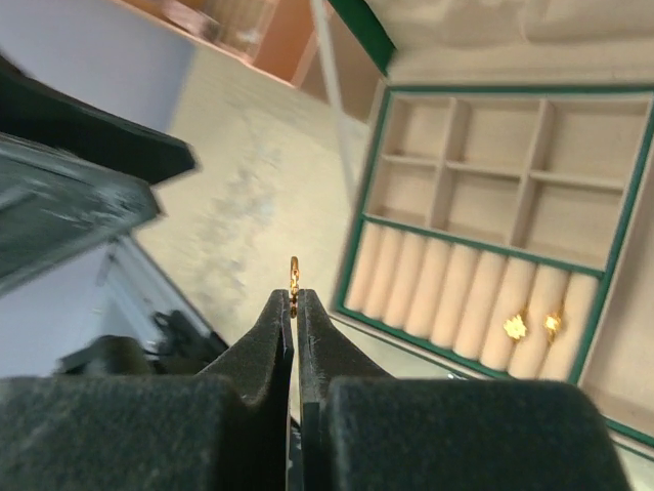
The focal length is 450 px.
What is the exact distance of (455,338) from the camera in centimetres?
26.2

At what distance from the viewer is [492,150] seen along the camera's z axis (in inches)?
10.64

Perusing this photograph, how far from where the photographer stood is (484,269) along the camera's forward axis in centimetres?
25.4

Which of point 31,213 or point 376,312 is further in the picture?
point 376,312

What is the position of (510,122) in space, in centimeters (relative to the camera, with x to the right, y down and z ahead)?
(10.5, -7.1, 26.4)

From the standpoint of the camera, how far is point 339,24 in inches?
12.20

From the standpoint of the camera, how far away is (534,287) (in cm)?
23.8

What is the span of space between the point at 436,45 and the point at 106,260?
0.57 meters

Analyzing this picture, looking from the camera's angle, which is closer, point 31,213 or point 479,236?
point 31,213

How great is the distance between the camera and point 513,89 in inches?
10.02

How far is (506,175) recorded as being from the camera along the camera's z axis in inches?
10.10

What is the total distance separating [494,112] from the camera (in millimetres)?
270

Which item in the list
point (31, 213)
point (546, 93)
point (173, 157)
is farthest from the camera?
point (546, 93)

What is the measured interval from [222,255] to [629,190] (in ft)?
1.24

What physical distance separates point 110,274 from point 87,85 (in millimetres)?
270

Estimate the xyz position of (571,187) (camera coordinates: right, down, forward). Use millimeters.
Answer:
(128, -31, 241)

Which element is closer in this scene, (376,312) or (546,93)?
(546,93)

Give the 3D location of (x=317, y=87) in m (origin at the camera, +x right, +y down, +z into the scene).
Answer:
(-0.007, -0.115, 0.328)

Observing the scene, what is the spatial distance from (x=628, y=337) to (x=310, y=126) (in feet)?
0.99

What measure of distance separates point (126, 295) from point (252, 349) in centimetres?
58.6

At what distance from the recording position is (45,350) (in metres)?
0.65

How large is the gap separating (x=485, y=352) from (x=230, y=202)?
32.5 centimetres

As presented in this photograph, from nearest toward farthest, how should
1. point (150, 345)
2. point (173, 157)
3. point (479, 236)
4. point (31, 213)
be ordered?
1. point (31, 213)
2. point (173, 157)
3. point (479, 236)
4. point (150, 345)
